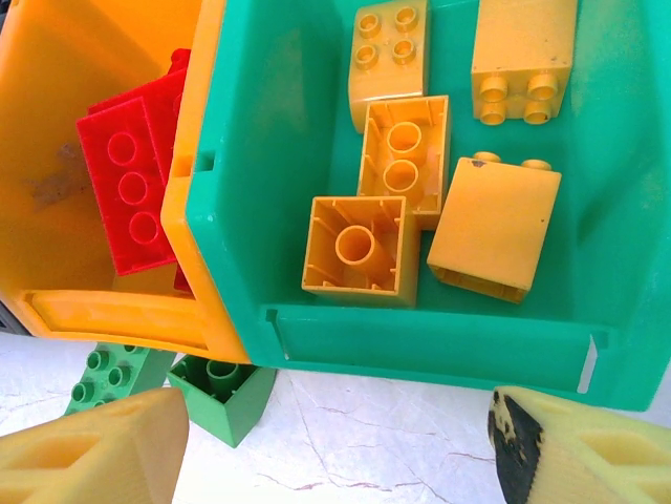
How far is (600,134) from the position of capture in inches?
4.61

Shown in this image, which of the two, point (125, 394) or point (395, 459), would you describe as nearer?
point (395, 459)

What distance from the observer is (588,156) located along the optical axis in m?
0.129

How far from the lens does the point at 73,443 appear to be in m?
0.070

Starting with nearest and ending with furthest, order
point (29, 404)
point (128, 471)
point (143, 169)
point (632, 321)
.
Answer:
point (128, 471), point (632, 321), point (143, 169), point (29, 404)

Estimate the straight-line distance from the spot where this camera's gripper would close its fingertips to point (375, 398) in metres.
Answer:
0.075

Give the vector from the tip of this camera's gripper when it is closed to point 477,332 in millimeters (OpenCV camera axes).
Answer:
(39, -13, 22)

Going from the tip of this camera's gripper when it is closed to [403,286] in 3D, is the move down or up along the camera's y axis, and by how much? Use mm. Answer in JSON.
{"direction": "up", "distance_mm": 25}

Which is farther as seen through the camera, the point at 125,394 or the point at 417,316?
the point at 125,394

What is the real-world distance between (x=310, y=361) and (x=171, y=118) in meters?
0.113

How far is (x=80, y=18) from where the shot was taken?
20.3 centimetres

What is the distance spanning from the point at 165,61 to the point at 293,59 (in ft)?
0.410

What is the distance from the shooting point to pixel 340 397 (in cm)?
16.8

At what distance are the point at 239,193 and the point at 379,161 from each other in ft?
0.215

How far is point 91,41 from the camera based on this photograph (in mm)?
210

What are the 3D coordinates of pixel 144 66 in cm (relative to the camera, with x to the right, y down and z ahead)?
(-10.9, -10.9, 23.8)

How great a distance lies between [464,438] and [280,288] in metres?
0.086

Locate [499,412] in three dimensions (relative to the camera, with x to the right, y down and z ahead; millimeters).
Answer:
(36, 34, 88)

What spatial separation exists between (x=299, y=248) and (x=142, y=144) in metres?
0.076

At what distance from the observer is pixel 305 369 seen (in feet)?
0.460

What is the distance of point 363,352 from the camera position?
130 millimetres

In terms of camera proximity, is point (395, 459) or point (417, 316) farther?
point (395, 459)

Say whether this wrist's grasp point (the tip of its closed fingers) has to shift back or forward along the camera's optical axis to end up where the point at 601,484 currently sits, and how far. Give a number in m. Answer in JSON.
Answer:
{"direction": "back", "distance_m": 0.037}

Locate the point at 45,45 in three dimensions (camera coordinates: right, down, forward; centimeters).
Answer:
(-13.2, -9.6, 18.9)

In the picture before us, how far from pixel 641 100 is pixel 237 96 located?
0.102 m

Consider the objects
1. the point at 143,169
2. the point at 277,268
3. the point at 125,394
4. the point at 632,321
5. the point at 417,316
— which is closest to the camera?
the point at 632,321

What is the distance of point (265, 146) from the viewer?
0.136 meters
